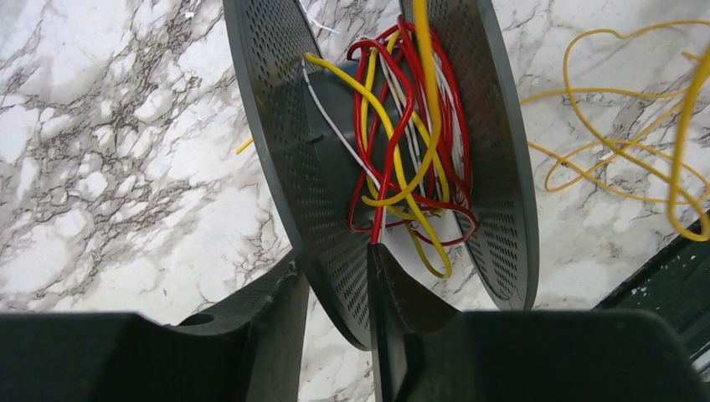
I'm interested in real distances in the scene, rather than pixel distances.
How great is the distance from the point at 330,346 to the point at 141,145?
0.239 metres

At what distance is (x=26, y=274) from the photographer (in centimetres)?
33.5

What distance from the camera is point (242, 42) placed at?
4.11 inches

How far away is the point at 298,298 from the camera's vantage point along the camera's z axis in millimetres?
114

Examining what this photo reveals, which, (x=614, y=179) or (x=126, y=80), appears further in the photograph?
(x=126, y=80)

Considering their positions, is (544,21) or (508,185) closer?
(508,185)

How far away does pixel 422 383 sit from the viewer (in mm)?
54

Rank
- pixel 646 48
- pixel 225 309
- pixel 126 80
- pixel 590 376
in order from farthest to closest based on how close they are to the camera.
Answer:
pixel 126 80
pixel 646 48
pixel 225 309
pixel 590 376

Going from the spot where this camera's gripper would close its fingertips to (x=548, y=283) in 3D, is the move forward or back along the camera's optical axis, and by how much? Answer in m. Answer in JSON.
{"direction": "forward", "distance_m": 0.122}

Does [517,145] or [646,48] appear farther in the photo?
[646,48]

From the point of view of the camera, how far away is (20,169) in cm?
33.5

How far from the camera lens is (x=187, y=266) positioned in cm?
31.2

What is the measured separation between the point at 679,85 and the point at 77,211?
0.500 meters

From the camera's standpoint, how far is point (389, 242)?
28.7 centimetres

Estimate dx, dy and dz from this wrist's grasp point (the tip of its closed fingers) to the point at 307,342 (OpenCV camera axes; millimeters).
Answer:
(-35, 94, 149)

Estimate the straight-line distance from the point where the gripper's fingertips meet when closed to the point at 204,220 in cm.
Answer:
20.3

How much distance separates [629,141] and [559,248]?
87 millimetres

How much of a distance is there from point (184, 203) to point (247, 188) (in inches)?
2.32

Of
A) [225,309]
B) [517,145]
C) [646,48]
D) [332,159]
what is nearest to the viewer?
[225,309]

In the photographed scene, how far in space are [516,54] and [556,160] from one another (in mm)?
85

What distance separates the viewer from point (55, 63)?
0.328m

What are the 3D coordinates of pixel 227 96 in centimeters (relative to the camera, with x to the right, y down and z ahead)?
(-11.1, -9.2, 30.5)

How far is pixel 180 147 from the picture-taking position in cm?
31.2

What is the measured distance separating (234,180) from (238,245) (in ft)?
0.181

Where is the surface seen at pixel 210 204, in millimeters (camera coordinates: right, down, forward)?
(-126, -1, 308)

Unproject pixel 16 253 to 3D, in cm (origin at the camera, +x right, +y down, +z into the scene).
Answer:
(-32.1, 4.5, 33.7)

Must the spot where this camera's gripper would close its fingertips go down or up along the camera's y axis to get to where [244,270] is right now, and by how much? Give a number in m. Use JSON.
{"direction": "down", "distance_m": 0.036}
